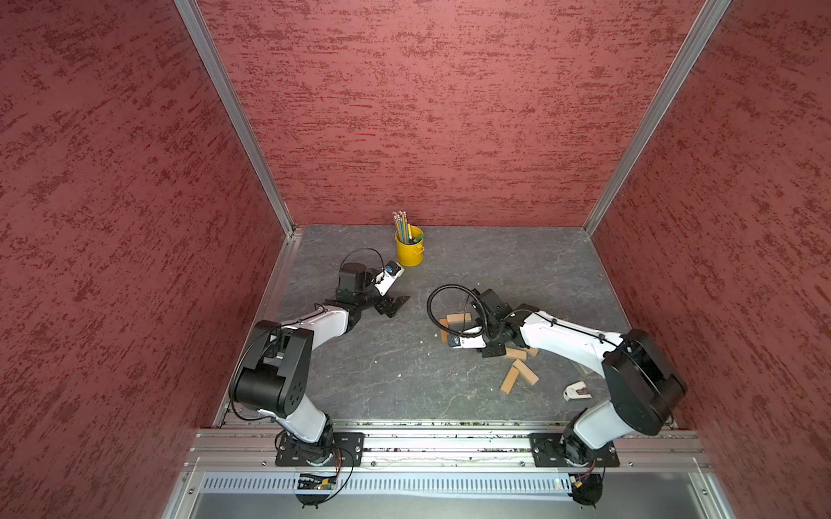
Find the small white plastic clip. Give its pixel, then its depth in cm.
(574, 391), 82.6 cm
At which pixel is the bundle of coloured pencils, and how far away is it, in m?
(404, 228), 1.043 m
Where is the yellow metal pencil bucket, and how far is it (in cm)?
(410, 256), 107.7 cm
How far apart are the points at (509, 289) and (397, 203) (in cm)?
51.6
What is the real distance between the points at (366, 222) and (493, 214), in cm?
50.3
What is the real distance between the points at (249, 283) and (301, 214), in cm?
34.5
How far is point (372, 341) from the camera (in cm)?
93.7
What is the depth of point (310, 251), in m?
1.16
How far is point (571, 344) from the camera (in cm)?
53.6
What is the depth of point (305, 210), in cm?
121.6
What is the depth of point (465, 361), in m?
0.90
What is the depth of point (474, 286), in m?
1.07
